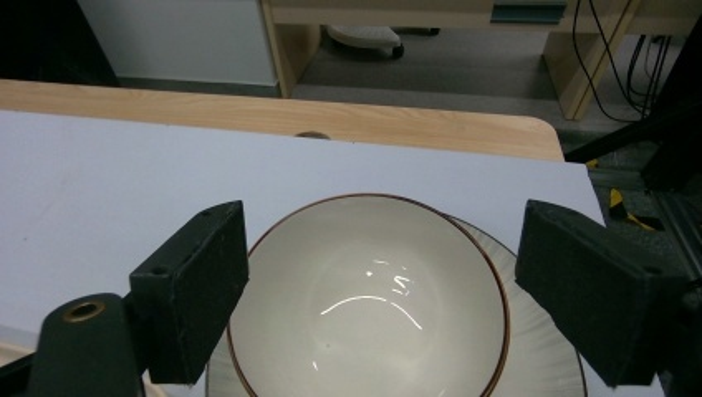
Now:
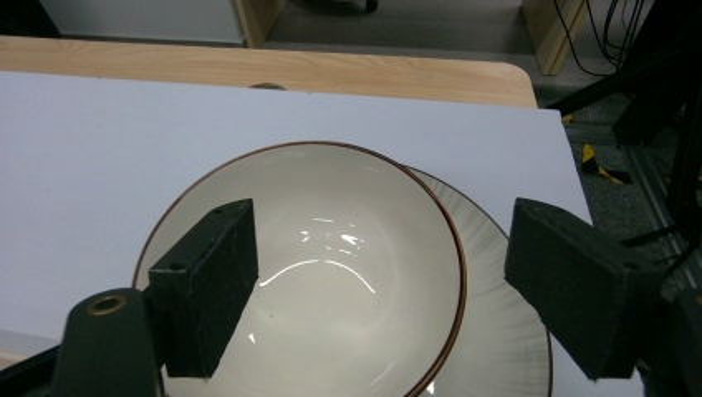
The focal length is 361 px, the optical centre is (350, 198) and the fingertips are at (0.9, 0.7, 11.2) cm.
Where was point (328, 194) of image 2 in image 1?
[380, 239]
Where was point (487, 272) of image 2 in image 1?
[525, 312]
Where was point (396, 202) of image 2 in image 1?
[442, 248]
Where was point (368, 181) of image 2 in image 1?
[416, 229]
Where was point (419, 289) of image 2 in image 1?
[464, 325]
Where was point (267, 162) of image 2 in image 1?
[326, 212]
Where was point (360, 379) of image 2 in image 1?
out of view
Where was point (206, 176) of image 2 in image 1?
[275, 225]
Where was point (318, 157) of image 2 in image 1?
[370, 208]
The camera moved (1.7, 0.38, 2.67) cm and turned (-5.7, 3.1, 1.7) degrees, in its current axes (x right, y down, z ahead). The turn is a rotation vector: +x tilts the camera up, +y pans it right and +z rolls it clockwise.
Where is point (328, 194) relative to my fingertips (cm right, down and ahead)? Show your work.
Match in image 1: (380, 239)
Lens distortion: small
Corrected for the turn = (380, 239) rotated by (5.7, -3.1, -1.7) degrees = (361, 202)
Parallax in x = 361 - 328 = 33 px
Pixels from centre = 361 - 350 = 11 px
Depth = (focal length * move right - pixels from centre * move ahead) / parallax = (361 * 1.7 - 11 * 2.67) / 33 = (613.7 - 29.37) / 33 = 584.33 / 33 = 17.7 cm
Right of the camera = (x - centre x) * depth / focal length = (328 - 350) * 17.7 / 361 = -1.1 cm
Down from the camera = (y - centre y) * depth / focal length = (194 - 198) * 17.7 / 361 = -0.2 cm
From the fingertips = (right, down, depth) - fingertips = (-1.1, -0.2, 17.7) - (0.9, 0.7, 11.2) = (-2.0, -0.9, 6.5) cm
Between the fingers? no
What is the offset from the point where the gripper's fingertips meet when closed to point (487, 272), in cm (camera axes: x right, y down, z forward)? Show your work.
Match in image 1: (525, 312)
Lens distortion: small, but the parallax is too slight for a reliable depth
Depth ~ 18.1 cm
Right of the camera = (x - centre x) * depth / focal length = (487 - 350) * 18.1 / 361 = 6.9 cm
Down from the camera = (y - centre y) * depth / focal length = (272 - 198) * 18.1 / 361 = 3.7 cm
From the fingertips = (right, down, depth) - fingertips = (6.9, 3.7, 18.1) - (0.9, 0.7, 11.2) = (6.0, 3.0, 6.9) cm
Between the fingers? no
